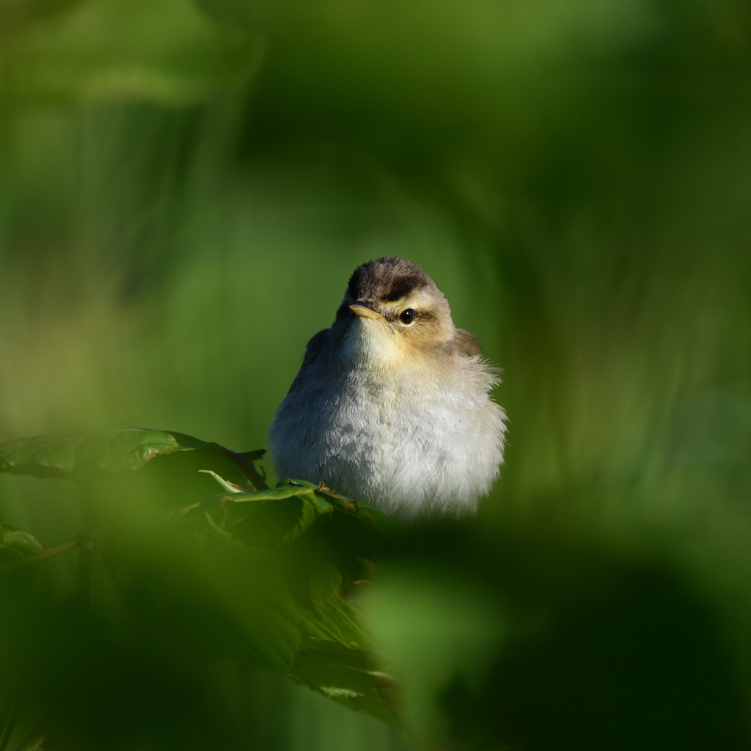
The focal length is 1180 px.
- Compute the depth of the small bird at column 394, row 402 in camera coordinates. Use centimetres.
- It's 19.3 cm away.
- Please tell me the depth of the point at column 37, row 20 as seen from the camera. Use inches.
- 4.4 in, roughly.
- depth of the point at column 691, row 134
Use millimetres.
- I'd say 105 mm.
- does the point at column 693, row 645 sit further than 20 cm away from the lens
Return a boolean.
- false
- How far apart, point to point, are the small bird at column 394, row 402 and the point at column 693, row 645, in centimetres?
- Best guess: 11.1 cm.
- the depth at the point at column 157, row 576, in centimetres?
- It's roughly 9.1 cm from the lens.
